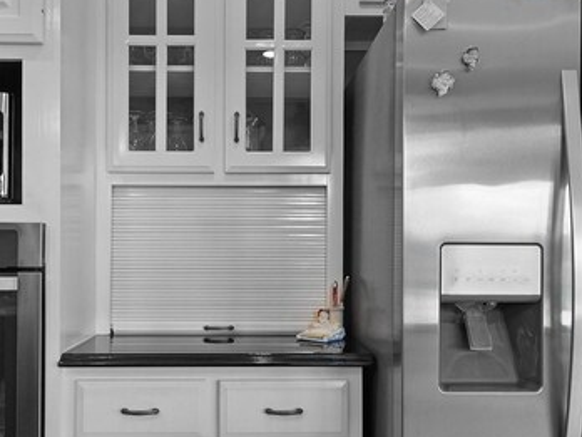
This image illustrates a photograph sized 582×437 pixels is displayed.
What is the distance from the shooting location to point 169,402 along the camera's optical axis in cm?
175

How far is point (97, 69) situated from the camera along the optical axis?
215 centimetres

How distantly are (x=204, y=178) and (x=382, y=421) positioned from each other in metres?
0.99

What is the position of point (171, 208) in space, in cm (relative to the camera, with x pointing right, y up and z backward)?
(-43, 4, -225)

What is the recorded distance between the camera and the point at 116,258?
2.23m

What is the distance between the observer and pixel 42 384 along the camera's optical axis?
1667 millimetres

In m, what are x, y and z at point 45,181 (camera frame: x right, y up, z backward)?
(-0.67, 0.10, -1.69)

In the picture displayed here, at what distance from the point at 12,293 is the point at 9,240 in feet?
0.48

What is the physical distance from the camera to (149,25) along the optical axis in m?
2.19

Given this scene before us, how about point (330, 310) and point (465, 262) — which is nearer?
point (465, 262)

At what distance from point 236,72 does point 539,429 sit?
4.70ft

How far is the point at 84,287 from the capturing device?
202 centimetres

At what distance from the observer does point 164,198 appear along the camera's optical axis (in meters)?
2.25

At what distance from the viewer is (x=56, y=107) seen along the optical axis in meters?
1.70

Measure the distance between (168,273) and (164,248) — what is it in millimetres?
92

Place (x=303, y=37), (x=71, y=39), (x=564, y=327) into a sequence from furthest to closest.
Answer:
(x=303, y=37)
(x=71, y=39)
(x=564, y=327)

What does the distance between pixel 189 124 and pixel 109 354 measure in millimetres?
848

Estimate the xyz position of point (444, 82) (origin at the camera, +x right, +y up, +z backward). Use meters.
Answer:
(0.36, 0.32, -1.54)

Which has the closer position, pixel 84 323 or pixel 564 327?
pixel 564 327

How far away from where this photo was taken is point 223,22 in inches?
86.2

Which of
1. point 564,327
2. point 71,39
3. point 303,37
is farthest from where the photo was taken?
point 303,37

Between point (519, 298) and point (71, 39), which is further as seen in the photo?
point (71, 39)

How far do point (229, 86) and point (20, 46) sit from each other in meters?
0.71
